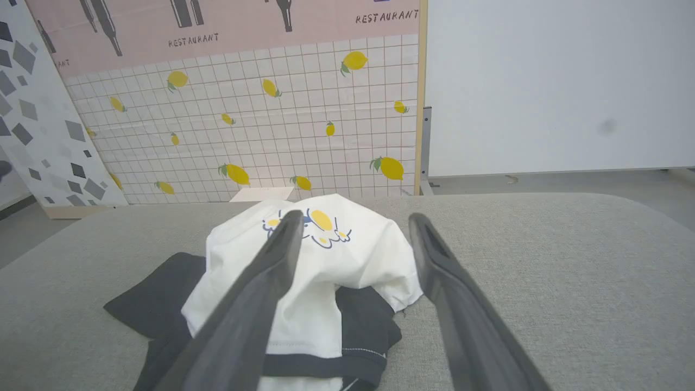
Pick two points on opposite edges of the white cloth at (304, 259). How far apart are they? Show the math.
Real span ≈ 12.3 cm
Edges: (298, 353), (309, 199)
Span in the image = √((309 - 298)² + (353 - 199)²) = 154 px
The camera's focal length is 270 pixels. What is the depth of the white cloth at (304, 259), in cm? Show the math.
Depth = focal length × real span / span in the image = 270 × 12.3 / 154 = 21.6 cm
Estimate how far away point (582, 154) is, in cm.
101.2
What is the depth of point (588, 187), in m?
1.08
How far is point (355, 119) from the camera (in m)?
0.88
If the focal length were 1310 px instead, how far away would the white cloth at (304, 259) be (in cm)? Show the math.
Depth = focal length × real span / span in the image = 1310 × 12.3 / 154 = 104.6 cm
